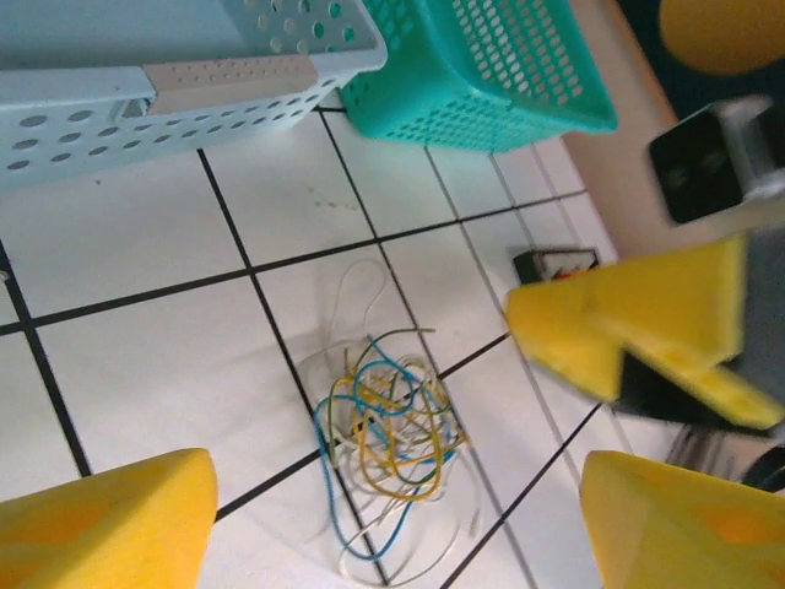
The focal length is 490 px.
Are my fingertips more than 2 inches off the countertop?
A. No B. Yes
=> B. Yes
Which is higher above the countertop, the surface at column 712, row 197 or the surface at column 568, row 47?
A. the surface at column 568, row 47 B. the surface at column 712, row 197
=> B. the surface at column 712, row 197
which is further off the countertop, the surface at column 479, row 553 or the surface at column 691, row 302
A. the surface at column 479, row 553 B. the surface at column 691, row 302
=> B. the surface at column 691, row 302
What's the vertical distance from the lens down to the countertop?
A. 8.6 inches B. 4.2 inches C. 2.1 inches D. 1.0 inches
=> A. 8.6 inches
